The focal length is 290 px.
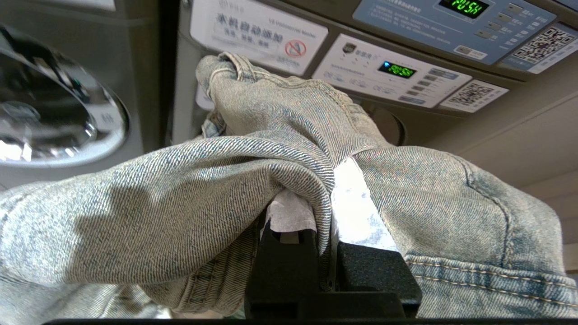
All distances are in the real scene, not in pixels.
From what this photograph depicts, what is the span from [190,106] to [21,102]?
1.103 ft

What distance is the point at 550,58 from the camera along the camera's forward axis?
520mm

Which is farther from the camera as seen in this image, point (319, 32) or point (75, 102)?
point (75, 102)

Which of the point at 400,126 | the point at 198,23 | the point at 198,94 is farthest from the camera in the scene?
the point at 400,126

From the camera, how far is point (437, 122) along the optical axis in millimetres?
702

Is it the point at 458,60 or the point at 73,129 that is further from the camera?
the point at 73,129

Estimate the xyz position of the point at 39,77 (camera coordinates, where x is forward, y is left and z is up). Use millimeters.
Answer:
(535, 460, 159)

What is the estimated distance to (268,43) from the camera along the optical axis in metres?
0.459

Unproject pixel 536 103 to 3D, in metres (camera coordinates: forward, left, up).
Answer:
(0.637, -0.535, 0.133)

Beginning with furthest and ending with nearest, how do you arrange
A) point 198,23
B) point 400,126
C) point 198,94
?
point 400,126 > point 198,94 > point 198,23

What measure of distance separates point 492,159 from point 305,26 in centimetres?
74.0

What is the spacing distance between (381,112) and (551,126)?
0.423 m

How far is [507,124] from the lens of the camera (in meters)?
0.709

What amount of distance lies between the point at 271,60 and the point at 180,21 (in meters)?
0.151

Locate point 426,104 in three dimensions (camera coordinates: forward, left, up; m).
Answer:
(0.620, -0.286, 0.125)

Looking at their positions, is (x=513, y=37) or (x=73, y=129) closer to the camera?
(x=513, y=37)

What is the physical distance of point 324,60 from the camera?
486 mm

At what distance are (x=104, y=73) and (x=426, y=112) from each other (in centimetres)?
65.3

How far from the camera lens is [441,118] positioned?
2.246 ft

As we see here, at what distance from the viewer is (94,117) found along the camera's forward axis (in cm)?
63.7

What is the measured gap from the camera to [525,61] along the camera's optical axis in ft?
1.717

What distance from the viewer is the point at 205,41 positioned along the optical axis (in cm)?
45.8

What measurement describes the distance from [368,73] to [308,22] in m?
0.153
